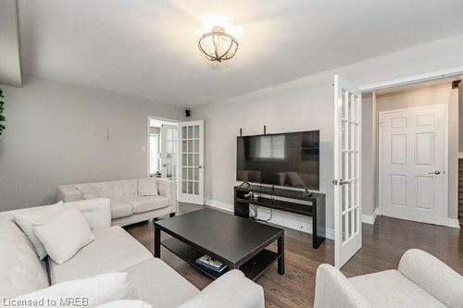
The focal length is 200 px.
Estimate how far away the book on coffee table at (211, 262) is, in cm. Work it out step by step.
Endpoints: (198, 257), (224, 270)
True size: about 25.5 cm
Size in pixels = sqrt((224 - 198)^2 + (270 - 257)^2) = 29 px
Depth = focal length * true size / size in pixels = 200 * 25.5 / 29 = 175.9 cm
